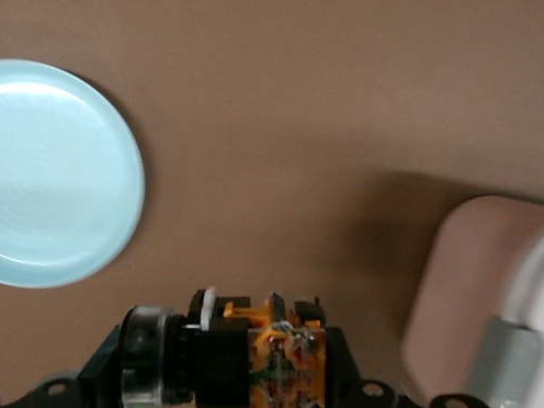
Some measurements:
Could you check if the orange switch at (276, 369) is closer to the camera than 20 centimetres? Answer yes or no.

yes

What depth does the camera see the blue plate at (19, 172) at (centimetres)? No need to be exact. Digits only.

34

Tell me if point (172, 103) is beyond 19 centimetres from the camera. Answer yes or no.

yes

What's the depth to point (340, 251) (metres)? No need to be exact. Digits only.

0.40

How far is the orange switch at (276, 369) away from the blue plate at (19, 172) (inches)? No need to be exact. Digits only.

12

